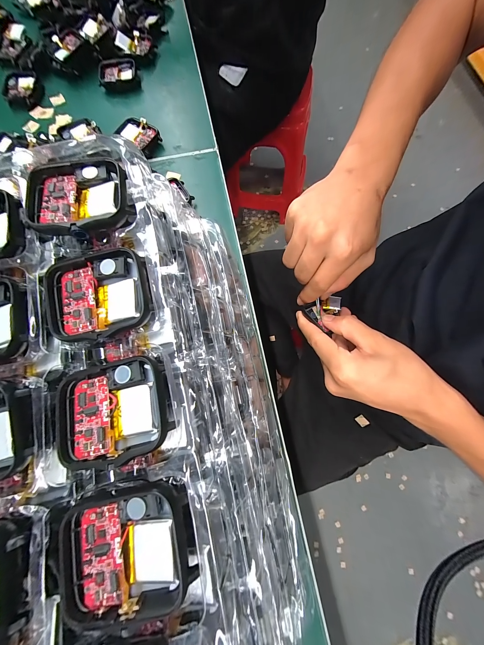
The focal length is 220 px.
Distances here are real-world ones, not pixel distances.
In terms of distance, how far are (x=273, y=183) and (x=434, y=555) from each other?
1.58 meters

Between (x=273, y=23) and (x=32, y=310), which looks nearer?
(x=32, y=310)

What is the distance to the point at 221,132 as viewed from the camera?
0.61 m

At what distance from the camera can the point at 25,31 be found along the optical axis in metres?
0.28

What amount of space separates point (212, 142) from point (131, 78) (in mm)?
135

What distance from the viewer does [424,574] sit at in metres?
0.69

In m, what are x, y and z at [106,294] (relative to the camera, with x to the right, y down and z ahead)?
(-0.062, -0.013, 0.100)

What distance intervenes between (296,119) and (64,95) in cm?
68.4

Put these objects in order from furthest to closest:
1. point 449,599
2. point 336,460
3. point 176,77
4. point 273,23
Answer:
point 449,599 → point 273,23 → point 336,460 → point 176,77

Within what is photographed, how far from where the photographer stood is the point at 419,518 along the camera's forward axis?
73.4cm

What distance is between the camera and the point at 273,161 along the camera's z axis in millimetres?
1126

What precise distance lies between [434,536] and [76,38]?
54.67 inches

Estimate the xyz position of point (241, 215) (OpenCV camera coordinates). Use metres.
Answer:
(-0.004, -0.526, 1.079)

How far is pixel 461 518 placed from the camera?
71.8 cm

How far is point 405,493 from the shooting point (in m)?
0.76

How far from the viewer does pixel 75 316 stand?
97mm

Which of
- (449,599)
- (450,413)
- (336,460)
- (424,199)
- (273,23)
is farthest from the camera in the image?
(424,199)

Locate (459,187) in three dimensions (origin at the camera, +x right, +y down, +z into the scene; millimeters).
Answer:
(1141, -710, 1157)

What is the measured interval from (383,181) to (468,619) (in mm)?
1222

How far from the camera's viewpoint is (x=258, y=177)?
1.15 meters

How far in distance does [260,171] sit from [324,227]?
1197mm

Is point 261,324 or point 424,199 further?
point 424,199

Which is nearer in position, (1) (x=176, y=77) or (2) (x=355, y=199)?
(2) (x=355, y=199)
